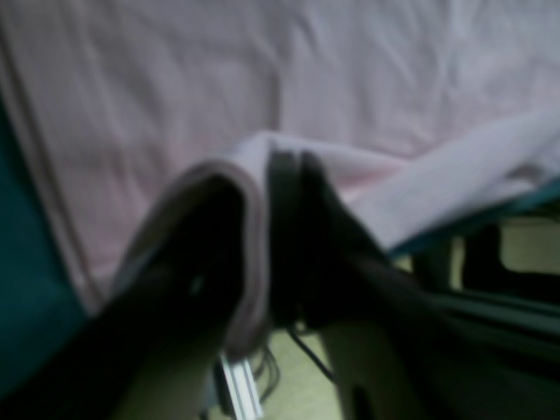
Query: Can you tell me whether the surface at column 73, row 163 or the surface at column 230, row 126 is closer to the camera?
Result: surface at column 73, row 163
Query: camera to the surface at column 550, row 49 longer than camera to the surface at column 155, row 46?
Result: Yes
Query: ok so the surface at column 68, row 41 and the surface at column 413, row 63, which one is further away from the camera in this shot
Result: surface at column 413, row 63
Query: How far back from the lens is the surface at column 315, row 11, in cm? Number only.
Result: 19.3
